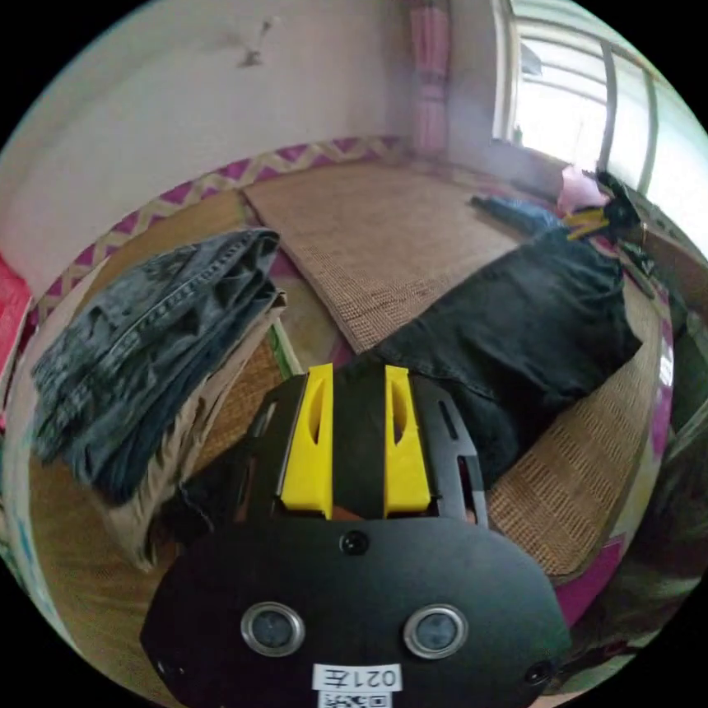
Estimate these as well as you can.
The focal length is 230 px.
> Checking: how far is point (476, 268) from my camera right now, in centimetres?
42.7 cm
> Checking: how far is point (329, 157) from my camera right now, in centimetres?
126.6 cm
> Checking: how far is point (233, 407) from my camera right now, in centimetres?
25.5 cm
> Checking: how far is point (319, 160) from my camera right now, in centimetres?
124.7 cm
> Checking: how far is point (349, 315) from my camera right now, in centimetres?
34.6 cm
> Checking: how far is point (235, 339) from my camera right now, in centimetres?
28.2 cm
